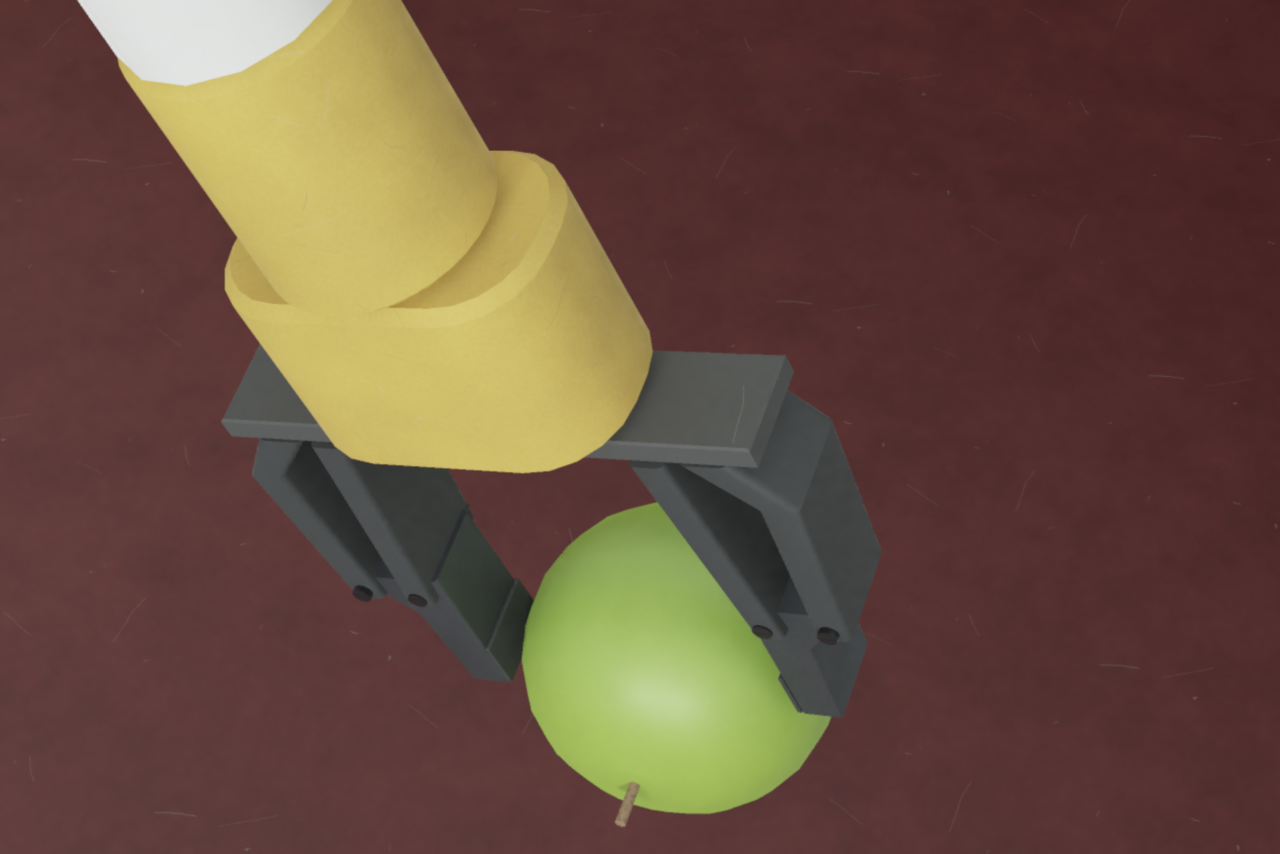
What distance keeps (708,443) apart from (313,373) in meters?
0.077

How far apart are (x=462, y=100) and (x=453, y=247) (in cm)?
172.8

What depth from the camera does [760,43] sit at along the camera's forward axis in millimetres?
2274

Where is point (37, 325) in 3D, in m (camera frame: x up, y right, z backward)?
(0.075, -0.443, -2.016)

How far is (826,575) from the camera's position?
550 millimetres

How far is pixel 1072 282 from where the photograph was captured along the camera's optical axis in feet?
6.862

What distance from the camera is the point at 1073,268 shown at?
2.102 metres

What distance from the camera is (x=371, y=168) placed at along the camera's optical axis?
48.0 cm

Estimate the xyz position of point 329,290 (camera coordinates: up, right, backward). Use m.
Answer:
(0.025, -0.056, -0.498)

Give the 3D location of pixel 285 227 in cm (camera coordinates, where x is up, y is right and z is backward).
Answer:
(3.5, -6.3, -48.6)

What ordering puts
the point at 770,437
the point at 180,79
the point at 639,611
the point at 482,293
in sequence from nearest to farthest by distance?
the point at 180,79 < the point at 482,293 < the point at 770,437 < the point at 639,611

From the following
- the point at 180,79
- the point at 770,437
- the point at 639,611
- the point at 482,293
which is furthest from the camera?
the point at 639,611

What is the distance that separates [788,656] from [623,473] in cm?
135.4

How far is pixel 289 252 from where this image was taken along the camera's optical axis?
492mm

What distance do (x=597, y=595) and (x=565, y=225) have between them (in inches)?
4.94

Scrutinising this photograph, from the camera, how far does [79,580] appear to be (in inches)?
72.90

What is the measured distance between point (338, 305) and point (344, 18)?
6.1 cm

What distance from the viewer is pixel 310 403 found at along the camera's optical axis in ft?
1.777

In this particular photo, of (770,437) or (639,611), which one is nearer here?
(770,437)

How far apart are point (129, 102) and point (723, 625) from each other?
1.674 metres

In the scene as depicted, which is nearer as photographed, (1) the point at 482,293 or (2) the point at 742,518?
(1) the point at 482,293

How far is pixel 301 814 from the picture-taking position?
5.672ft
